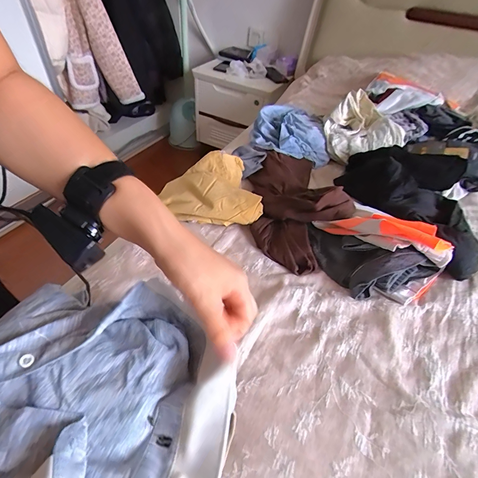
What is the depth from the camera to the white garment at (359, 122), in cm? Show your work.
Edges: (347, 93), (403, 146)
Physical span parallel to the image plane ≈ 19.7 cm
Span in the image = √((403 - 347)² + (146 - 93)²) = 77 px
Focal length ≈ 300 px
Depth = focal length × physical span / span in the image = 300 × 19.7 / 77 = 76.8 cm
